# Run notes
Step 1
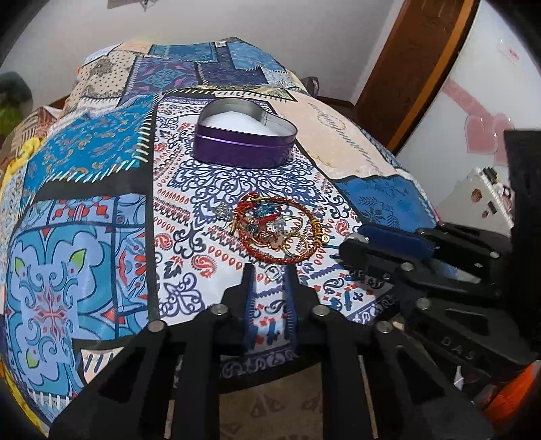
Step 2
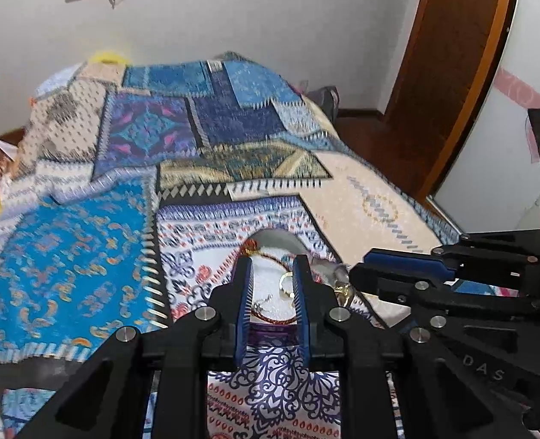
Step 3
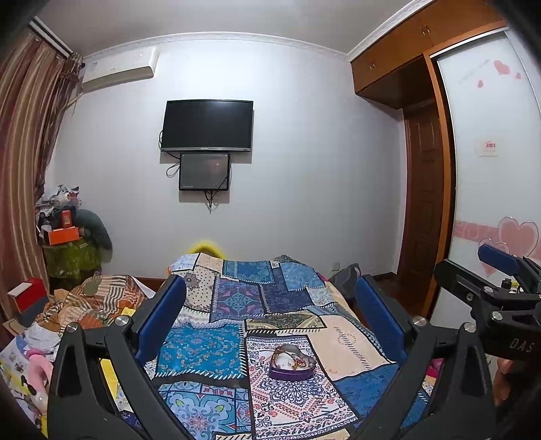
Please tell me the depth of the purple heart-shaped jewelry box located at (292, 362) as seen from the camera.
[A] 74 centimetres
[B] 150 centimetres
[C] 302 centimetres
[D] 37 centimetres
[D]

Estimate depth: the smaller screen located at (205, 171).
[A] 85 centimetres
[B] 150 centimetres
[B]

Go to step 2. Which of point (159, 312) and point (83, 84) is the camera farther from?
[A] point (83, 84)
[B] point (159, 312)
[A]

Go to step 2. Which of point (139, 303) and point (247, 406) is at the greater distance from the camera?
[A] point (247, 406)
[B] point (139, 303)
[B]

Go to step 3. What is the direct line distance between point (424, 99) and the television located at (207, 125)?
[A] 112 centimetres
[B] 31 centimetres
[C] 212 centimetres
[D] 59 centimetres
[C]

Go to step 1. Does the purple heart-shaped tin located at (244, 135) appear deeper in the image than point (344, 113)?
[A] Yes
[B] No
[B]

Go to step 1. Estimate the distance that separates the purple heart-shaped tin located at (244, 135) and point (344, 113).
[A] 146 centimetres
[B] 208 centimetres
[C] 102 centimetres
[B]

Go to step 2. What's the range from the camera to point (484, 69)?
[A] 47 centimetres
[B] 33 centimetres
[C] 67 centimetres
[C]

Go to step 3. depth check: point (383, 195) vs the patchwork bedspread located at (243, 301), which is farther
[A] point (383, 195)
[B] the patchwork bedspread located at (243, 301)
[A]

